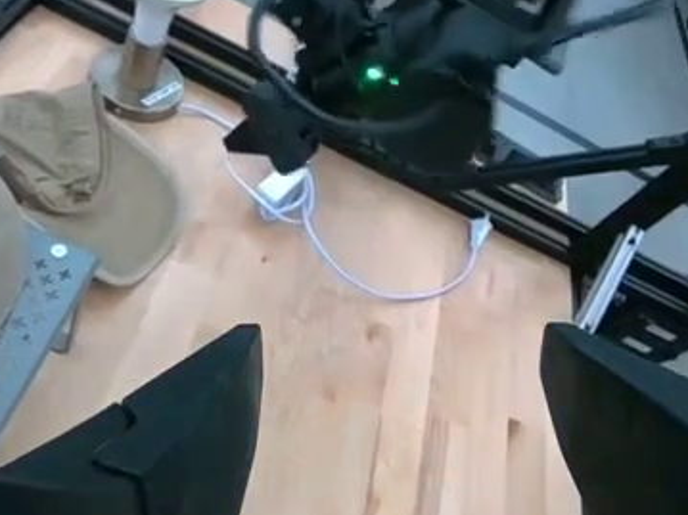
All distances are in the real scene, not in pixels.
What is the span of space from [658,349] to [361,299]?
1.573 feet

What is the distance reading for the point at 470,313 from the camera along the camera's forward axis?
703mm

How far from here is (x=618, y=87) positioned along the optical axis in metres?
3.14

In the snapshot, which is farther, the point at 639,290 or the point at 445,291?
the point at 639,290

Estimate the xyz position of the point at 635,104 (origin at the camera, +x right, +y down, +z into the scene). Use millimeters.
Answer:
(1480, -781, 3121)

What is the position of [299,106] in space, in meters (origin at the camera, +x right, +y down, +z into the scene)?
(-0.026, -0.088, 0.357)

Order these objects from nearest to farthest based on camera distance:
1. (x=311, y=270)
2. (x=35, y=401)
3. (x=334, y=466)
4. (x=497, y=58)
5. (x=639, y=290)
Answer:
(x=497, y=58) < (x=35, y=401) < (x=334, y=466) < (x=311, y=270) < (x=639, y=290)

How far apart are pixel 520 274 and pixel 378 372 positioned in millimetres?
264

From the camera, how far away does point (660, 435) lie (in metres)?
0.07

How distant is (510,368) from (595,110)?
8.408 feet

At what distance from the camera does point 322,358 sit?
1.933ft

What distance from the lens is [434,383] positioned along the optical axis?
0.63 metres

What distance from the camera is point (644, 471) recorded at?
0.253 ft

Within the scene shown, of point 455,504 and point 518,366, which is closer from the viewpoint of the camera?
point 455,504

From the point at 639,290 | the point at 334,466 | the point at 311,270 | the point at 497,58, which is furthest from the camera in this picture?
the point at 639,290

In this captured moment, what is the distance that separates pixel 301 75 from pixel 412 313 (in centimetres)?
34.7

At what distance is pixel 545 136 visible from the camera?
258.7cm

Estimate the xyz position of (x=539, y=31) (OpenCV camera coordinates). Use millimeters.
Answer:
(104, -120, 324)

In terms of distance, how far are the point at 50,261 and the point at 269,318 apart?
0.24 meters

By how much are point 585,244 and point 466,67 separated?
1.871 feet

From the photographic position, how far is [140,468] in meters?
0.06

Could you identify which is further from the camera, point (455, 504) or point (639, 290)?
point (639, 290)

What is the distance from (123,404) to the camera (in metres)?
0.07
